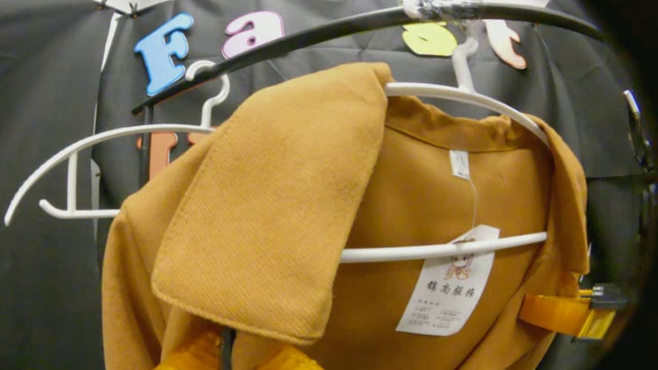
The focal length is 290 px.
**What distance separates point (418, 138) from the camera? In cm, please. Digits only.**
15.1

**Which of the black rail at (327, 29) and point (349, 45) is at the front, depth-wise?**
black rail at (327, 29)

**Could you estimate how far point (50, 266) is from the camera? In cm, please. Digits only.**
44.8

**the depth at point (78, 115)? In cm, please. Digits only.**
57.1

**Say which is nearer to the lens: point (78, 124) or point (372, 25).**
point (372, 25)

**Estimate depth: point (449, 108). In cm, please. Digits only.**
68.7

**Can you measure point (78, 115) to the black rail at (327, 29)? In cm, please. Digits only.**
84.8

